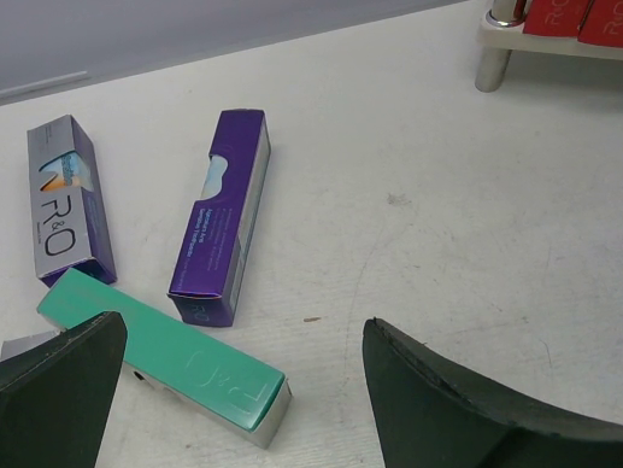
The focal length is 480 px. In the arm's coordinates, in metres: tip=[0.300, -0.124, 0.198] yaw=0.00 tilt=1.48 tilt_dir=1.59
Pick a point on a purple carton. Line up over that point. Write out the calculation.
Purple carton: pixel (205, 286)
Spot straight below the gripper: (295, 461)
Gap right in the image ≈ -0.055 m
Gap up in the image ≈ 0.105 m
Image right, in the arm's axes = (cos(yaw), sin(yaw)) = (cos(0.00), sin(0.00)) = (1.000, 0.000)
Image up, in the arm's axes = (-sin(yaw), cos(yaw)) = (0.000, 1.000)
Move = gap right × image right + gap up × image up = -0.055 × (1.000, 0.000) + 0.105 × (0.000, 1.000) = (-0.055, 0.105) m
Target = tip + move = (0.300, -0.124) + (-0.055, 0.105) = (0.245, -0.019) m
Length of the move = √((-0.055)² + 0.105²) = 0.119 m
Lined up before the move (within 0.02 m)? 0.119 ≥ 0.02, so no
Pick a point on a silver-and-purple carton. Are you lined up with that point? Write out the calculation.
Silver-and-purple carton: pixel (71, 238)
Spot straight below the gripper: (295, 461)
Gap right in the image ≈ -0.171 m
Gap up in the image ≈ 0.163 m
Image right, in the arm's axes = (cos(yaw), sin(yaw)) = (cos(0.00), sin(0.00)) = (1.000, 0.000)
Image up, in the arm's axes = (-sin(yaw), cos(yaw)) = (0.000, 1.000)
Move = gap right × image right + gap up × image up = -0.171 × (1.000, 0.000) + 0.163 × (0.000, 1.000) = (-0.171, 0.163) m
Target = tip + move = (0.300, -0.124) + (-0.171, 0.163) = (0.129, 0.039) m
Length of the move = √((-0.171)² + 0.163²) = 0.236 m
Lined up (within 0.02 m)? 0.236 ≥ 0.02, so no
